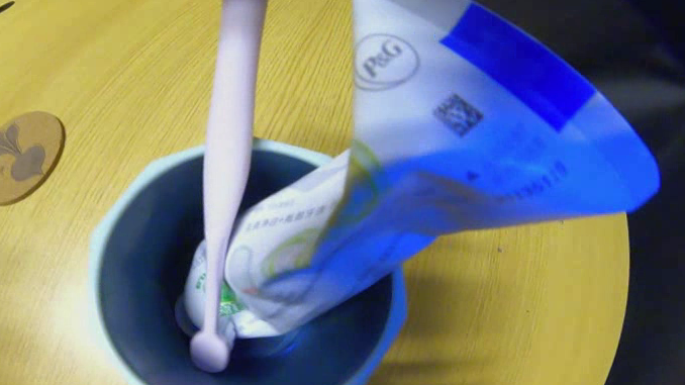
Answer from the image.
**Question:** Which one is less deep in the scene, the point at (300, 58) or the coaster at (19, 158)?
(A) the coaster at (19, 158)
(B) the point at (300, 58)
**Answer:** (A)

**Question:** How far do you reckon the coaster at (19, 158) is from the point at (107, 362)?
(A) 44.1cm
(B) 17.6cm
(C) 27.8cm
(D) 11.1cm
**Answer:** (B)

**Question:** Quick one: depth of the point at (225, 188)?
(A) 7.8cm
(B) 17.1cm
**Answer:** (A)

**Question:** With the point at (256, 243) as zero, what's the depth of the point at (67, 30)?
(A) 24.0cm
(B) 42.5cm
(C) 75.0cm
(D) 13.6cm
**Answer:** (D)

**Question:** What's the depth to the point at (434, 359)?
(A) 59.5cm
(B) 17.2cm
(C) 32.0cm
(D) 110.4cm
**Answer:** (B)

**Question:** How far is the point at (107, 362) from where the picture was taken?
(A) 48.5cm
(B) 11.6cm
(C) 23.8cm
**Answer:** (B)

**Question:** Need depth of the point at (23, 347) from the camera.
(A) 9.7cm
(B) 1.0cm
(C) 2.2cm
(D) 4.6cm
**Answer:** (A)

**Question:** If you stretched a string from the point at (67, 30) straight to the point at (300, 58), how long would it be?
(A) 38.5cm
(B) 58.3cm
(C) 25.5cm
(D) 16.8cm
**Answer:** (C)

